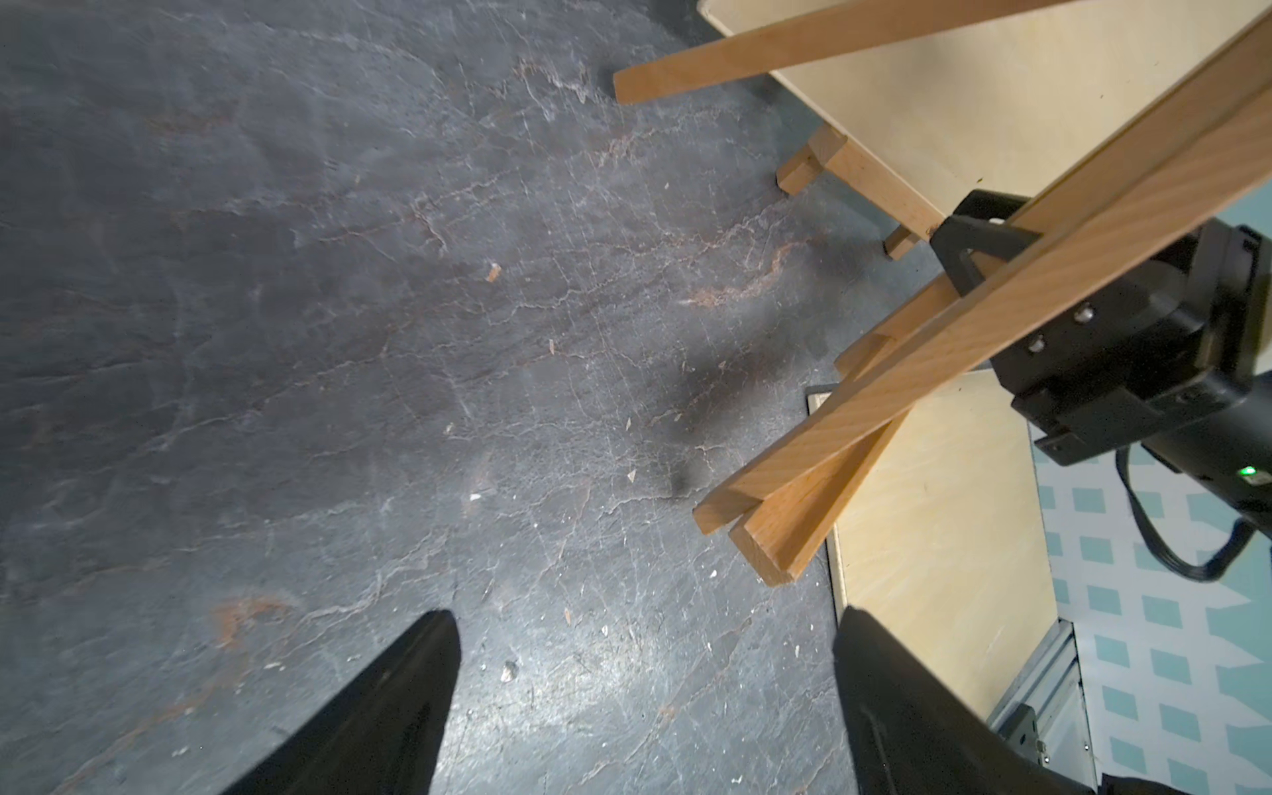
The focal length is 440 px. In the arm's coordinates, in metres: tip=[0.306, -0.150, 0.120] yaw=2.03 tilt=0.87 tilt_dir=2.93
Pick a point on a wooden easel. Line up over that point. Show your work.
Wooden easel: at (1097, 246)
Spot straight below the gripper: (488, 558)
Error right in the image ≈ 0.074 m
Error up in the image ≈ 0.077 m
Image right, in the arm's axes = (cos(yaw), sin(yaw)) = (cos(2.03), sin(2.03)) = (-0.443, 0.896)
Image up, in the arm's axes = (-sin(yaw), cos(yaw)) = (-0.896, -0.443)
Move = error right · image right + error up · image up = 0.074 · (-0.443, 0.896) + 0.077 · (-0.896, -0.443) = (-0.102, 0.032) m
Target = tip + move = (0.306, -0.150) + (-0.102, 0.032) = (0.204, -0.118) m
Distance to move = √((-0.102)² + 0.032²) = 0.107 m
Lined up to begin with (within 0.02 m)? 0.107 ≥ 0.02, so no
